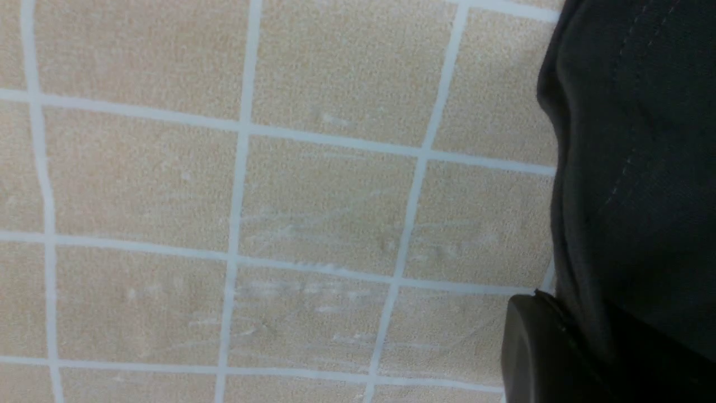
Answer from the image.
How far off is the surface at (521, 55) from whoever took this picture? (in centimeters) 13 cm
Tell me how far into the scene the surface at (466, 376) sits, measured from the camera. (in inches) 7 in
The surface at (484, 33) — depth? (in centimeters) 13 cm
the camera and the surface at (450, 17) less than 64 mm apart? no
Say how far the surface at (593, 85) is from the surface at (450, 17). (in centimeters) 4 cm
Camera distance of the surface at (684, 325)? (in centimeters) 17 cm
